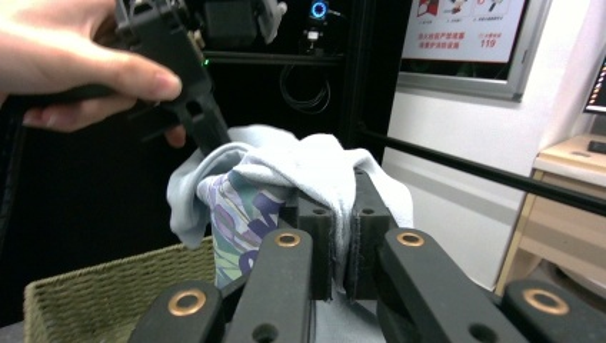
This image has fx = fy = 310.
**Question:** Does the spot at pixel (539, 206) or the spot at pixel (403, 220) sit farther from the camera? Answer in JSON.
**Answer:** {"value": "spot at pixel (539, 206)"}

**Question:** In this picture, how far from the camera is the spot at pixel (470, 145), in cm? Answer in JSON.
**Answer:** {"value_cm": 134.5}

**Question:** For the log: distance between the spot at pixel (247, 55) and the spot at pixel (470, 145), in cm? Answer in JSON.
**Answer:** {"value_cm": 100.9}

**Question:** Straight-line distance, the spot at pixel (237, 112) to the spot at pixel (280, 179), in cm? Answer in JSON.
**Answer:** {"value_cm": 127.1}

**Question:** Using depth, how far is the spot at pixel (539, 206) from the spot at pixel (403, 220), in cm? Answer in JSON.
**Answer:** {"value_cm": 144.4}

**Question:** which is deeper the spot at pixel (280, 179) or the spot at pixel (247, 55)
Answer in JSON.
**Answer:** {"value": "spot at pixel (247, 55)"}

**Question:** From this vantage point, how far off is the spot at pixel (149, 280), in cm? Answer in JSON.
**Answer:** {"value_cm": 47.7}

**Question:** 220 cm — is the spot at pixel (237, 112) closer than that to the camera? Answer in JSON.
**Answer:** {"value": true}

